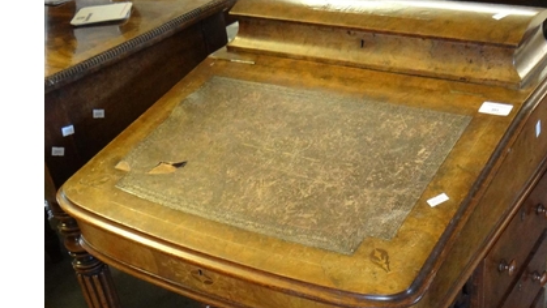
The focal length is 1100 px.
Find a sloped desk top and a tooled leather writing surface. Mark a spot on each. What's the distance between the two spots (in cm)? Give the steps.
Sloped desk top: pixel (389, 142), depth ≈ 138.1 cm
Tooled leather writing surface: pixel (293, 161), depth ≈ 139.1 cm
Gap in the image plane ≈ 12.3 cm
Depth gap = 139.1 − 138.1 = 1.0 cm
Straight-line distance = √(gap in the image plane² + depth gap²) = √(12.3² + 1.0²) = 12.3 cm
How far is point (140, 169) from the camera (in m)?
1.427
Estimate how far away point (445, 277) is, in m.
1.271
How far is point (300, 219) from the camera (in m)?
1.299
